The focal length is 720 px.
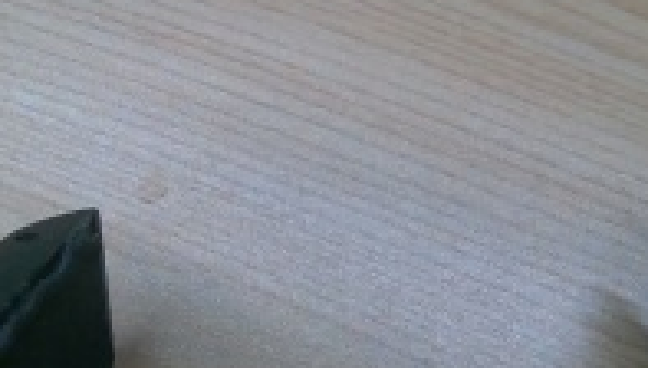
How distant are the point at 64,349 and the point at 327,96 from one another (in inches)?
2.63

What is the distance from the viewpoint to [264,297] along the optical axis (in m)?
0.107

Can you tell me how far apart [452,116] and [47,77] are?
7.2 centimetres

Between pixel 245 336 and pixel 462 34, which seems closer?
pixel 245 336

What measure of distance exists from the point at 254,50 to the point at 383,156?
0.032 meters

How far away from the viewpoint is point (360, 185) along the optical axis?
0.116m

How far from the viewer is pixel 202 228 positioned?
112 mm

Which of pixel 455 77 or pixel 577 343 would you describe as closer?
pixel 577 343

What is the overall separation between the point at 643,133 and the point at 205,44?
7.8cm

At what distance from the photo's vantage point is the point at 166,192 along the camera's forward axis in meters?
0.116

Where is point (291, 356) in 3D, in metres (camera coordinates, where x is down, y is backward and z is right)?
(0.025, -0.103, -0.005)

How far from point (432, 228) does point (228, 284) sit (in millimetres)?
33

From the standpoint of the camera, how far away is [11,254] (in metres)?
0.073

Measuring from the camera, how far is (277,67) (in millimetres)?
128

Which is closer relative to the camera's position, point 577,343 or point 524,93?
point 577,343

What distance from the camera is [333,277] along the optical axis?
4.27 inches

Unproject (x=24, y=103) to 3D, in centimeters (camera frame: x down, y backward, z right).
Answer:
(-1.4, -12.4, -5.2)

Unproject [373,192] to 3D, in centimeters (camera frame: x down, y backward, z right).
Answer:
(0.1, -11.6, 0.8)

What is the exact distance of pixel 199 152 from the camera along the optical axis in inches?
4.70

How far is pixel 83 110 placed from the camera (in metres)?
0.124

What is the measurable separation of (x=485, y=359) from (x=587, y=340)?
15 mm
